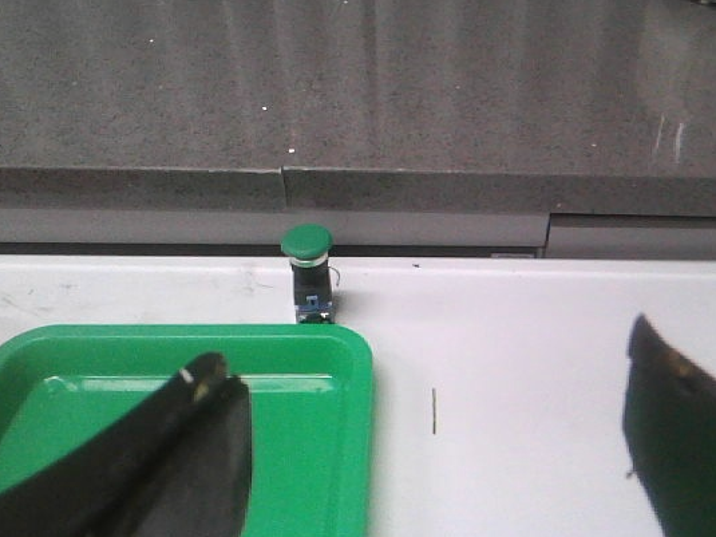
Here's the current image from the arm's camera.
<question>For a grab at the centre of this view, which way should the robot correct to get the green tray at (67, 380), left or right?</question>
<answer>left</answer>
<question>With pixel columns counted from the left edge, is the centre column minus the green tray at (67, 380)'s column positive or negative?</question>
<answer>positive</answer>
